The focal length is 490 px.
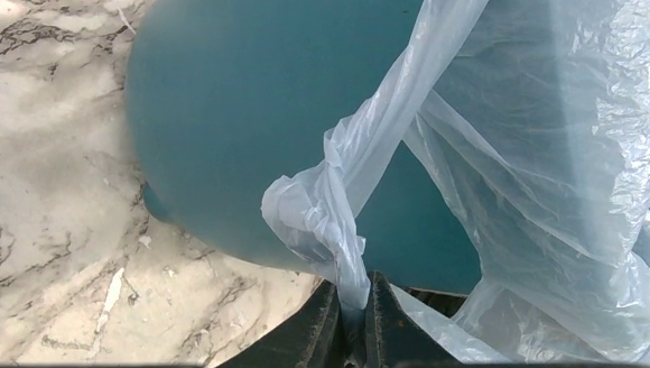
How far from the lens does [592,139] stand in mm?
118

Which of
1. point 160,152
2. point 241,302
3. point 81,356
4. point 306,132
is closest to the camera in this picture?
point 306,132

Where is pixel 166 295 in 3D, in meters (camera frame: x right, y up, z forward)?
(-0.104, -0.074, 0.329)

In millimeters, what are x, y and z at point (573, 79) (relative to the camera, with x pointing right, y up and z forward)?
(61, 26, 115)

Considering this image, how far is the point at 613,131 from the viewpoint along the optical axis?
0.12 metres

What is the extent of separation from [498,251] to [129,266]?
245 millimetres

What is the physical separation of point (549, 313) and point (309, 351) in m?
0.10

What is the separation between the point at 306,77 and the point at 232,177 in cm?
6.8

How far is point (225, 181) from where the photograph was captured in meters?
0.22

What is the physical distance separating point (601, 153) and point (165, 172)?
0.21 metres

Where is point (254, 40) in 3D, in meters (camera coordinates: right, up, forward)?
(-0.025, 0.053, 0.187)

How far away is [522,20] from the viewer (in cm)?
11.6

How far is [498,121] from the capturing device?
0.13m

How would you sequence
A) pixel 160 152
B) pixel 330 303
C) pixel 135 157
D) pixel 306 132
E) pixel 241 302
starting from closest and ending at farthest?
1. pixel 330 303
2. pixel 306 132
3. pixel 160 152
4. pixel 135 157
5. pixel 241 302

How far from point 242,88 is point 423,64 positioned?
9.8 centimetres

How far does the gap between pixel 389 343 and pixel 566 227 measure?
7.0cm

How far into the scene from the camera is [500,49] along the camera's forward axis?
122 millimetres

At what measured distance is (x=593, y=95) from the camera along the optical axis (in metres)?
0.12

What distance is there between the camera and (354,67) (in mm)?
157

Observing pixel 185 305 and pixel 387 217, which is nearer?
pixel 387 217

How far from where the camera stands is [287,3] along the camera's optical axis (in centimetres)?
17.5

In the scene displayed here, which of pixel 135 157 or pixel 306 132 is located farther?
pixel 135 157

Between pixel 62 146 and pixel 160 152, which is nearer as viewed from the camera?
pixel 160 152
